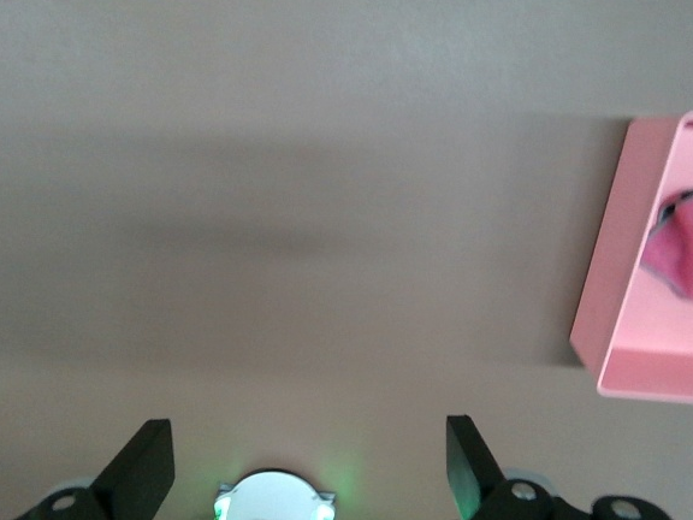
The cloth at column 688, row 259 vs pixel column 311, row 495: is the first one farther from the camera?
No.
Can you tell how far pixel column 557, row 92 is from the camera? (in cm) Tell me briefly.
About 53.2 centimetres.
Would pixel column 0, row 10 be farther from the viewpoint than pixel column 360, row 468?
No.
